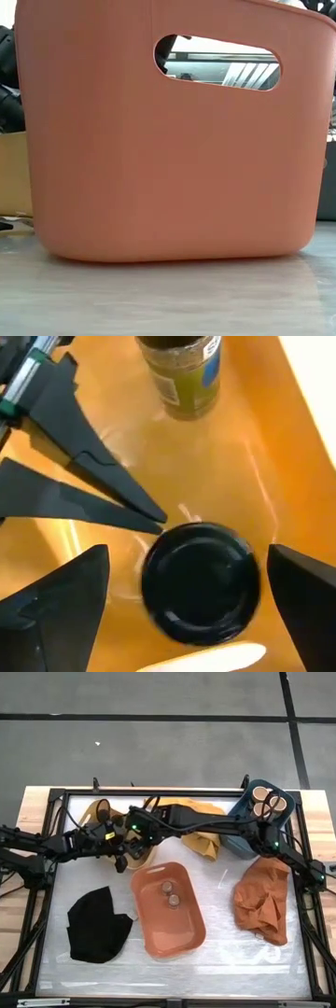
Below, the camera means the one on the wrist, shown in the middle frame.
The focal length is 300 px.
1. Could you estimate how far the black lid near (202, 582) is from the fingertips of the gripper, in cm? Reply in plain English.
Something like 1.3cm.
